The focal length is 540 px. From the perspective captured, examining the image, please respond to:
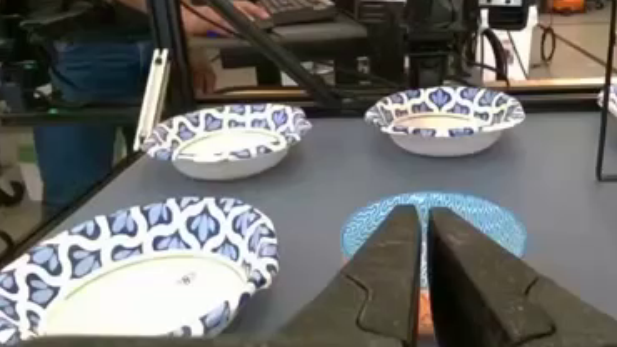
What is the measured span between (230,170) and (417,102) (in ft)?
0.884

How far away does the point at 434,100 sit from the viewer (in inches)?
27.97

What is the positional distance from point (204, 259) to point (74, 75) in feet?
1.976

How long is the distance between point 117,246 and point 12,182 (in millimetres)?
2722

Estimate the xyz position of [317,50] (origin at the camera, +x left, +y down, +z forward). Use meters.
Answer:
(-0.023, -0.275, 1.190)

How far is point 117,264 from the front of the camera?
452mm

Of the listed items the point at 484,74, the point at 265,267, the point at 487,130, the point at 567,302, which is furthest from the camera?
the point at 484,74

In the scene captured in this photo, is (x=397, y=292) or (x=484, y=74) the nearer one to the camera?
(x=397, y=292)

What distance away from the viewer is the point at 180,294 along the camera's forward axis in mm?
419

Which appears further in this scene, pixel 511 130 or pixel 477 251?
pixel 511 130

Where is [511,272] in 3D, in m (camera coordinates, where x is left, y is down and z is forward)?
(-0.028, 0.014, 0.072)

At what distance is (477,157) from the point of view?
0.611 m

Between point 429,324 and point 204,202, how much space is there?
0.219 m

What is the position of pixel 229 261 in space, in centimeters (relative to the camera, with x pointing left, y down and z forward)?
(6.1, 6.9, 44.1)

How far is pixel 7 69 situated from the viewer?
85.1 centimetres

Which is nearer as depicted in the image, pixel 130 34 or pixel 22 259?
pixel 22 259

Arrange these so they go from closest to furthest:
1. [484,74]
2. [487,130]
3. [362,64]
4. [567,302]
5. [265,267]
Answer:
[567,302]
[265,267]
[487,130]
[484,74]
[362,64]

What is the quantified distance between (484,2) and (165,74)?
17.54 inches

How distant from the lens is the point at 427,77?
2.456ft

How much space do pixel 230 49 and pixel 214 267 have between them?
594 mm

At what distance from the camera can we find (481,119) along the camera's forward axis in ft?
2.225

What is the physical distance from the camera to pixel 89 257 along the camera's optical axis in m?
0.445

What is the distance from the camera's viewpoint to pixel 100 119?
2.776ft
